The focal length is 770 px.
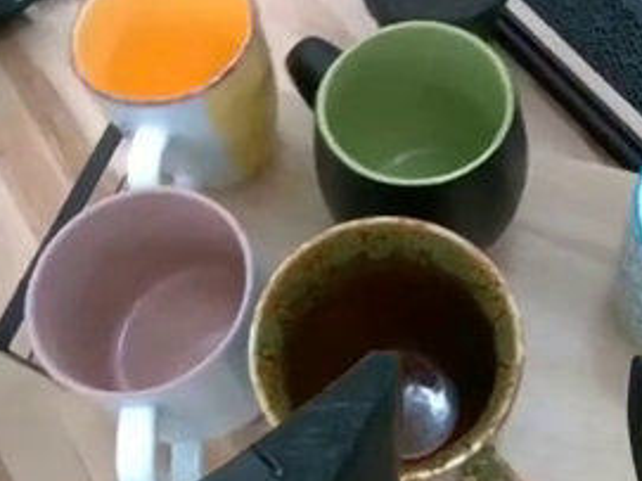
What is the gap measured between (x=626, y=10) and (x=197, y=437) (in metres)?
0.902

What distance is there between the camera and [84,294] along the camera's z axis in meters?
0.372

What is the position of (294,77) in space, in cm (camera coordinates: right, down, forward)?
(-1.1, -8.0, 38.6)

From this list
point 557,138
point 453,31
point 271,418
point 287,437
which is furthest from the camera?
point 557,138

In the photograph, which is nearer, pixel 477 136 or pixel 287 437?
pixel 287 437

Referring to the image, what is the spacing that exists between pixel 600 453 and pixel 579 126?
1.091ft

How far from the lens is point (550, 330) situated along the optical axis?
0.383 metres

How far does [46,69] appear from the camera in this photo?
722 mm

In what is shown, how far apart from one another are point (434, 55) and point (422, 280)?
0.111m

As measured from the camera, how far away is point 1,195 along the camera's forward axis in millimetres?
669

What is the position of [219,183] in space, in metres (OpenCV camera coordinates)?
(-0.053, -0.031, 0.430)

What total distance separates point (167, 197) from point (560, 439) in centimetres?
21.6

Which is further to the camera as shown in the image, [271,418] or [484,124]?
[484,124]

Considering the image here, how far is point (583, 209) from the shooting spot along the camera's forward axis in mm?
405

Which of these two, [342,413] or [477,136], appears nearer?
[342,413]

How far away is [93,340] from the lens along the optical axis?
38.3 cm

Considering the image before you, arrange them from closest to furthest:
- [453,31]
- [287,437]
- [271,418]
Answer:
[287,437] < [271,418] < [453,31]

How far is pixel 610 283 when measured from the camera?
1.243 ft

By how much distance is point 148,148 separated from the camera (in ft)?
1.205

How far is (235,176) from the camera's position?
1.402 ft

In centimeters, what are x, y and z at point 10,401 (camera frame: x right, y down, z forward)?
(-21.9, 11.6, 59.0)

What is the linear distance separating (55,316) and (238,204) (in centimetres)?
12.3

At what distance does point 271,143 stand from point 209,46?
65 mm
